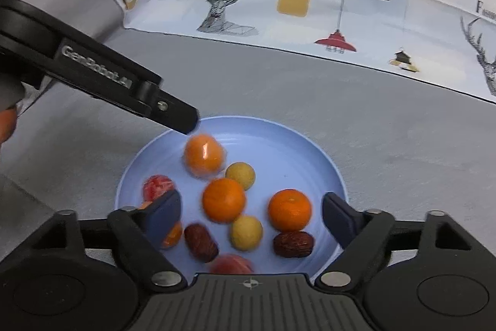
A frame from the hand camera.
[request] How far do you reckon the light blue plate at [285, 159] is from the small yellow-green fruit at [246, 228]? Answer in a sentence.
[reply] Measured in 3D, the distance from the light blue plate at [285, 159] to the small yellow-green fruit at [246, 228] is 10.0 cm.
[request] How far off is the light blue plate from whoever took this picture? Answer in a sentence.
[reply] The picture puts the light blue plate at a depth of 29.7 cm.
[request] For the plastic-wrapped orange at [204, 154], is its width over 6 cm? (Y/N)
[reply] N
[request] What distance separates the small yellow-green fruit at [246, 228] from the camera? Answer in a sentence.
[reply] The distance between the lens and the small yellow-green fruit at [246, 228] is 21.7 cm.
